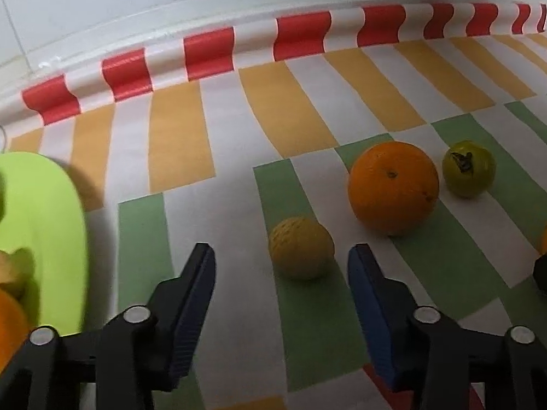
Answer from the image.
With the green tomato at (468, 167) as the goal, is the required motion of the small yellow fruit at (301, 248) to the left or to the right in the image? -> Right
To be horizontally centred in the wrist-camera photo, does the lime green plate at (66, 232) need to move right or left? -> Right
Check this for me: is the small yellow fruit at (301, 248) narrower than 4.3 centimeters? Return a boolean. -> True
